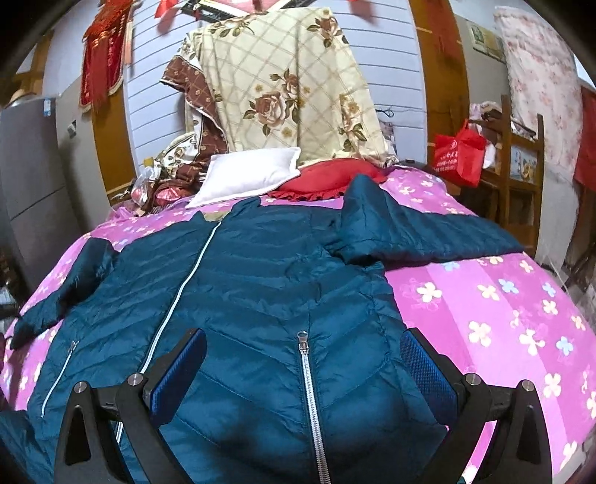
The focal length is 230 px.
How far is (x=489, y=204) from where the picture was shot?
0.828 m

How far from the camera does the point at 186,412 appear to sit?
14.7 cm

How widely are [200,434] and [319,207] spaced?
0.486m

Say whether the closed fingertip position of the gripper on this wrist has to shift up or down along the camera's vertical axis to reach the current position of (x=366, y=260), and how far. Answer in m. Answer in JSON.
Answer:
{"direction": "up", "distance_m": 0.042}

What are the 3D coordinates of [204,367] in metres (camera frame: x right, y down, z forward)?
(-0.091, 0.099, 0.191)

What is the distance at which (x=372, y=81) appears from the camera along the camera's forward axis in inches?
35.62

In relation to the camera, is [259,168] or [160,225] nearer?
[160,225]

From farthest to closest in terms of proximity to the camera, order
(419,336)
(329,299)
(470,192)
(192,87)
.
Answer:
1. (470,192)
2. (192,87)
3. (329,299)
4. (419,336)

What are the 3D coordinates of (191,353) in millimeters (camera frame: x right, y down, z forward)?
(-49, 40, 90)

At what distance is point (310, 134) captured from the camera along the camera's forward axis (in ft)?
3.282

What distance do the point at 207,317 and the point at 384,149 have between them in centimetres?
91.5

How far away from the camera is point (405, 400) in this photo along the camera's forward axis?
14.8 cm

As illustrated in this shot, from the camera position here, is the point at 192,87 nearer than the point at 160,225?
No

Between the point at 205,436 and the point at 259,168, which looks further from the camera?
the point at 259,168

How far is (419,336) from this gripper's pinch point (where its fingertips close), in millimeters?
65

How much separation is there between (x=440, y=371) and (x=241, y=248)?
37.6 cm

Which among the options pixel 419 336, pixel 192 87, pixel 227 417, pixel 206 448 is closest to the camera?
pixel 419 336

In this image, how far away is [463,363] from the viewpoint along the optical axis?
7.18 inches

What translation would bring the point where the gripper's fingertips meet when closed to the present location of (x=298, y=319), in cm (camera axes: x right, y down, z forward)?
(-0.3, 2.4, 11.5)

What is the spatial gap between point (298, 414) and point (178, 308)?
0.690 ft

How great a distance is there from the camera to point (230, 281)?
312 mm

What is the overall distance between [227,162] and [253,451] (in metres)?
0.990

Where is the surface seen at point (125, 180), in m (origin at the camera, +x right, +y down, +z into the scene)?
(-1.160, -0.559, 1.123)

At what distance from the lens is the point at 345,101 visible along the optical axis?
791 millimetres

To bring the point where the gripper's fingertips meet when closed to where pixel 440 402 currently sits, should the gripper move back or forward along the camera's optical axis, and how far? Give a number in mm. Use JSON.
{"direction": "back", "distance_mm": 66}

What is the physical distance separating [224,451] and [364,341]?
158mm

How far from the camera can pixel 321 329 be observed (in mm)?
228
